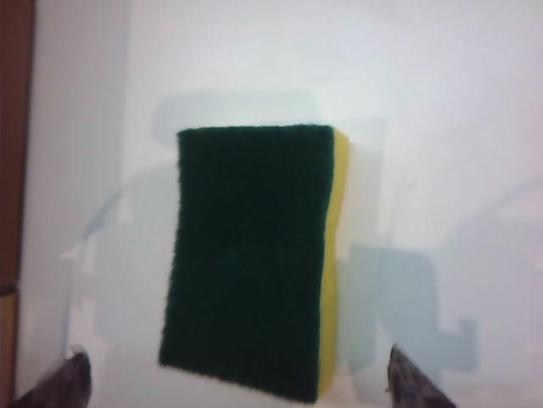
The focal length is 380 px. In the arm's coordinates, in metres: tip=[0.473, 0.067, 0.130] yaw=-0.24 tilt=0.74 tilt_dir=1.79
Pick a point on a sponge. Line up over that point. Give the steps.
Sponge: at (249, 320)
Where the gripper would land: (311, 314)
Offset right in the picture ≈ -0.025 m
Offset up in the picture ≈ -0.005 m
Picture right, in the arm's axes = (cos(yaw), sin(yaw)) = (cos(-0.24), sin(-0.24)) = (0.971, -0.238)
Picture up, in the arm's axes = (-sin(yaw), cos(yaw)) = (0.238, 0.971)
Move = offset right * picture right + offset up * picture up = -0.025 * (0.971, -0.238) + (-0.005) * (0.238, 0.971) = (-0.025, 0.001) m
Goal = tip + move = (0.473, 0.067) + (-0.025, 0.001) = (0.448, 0.068) m
Length of the move = sqrt((-0.025)^2 + 0.001^2) = 0.025 m
Lined up before the move (within 0.02 m)? 0.025 >= 0.02, so no
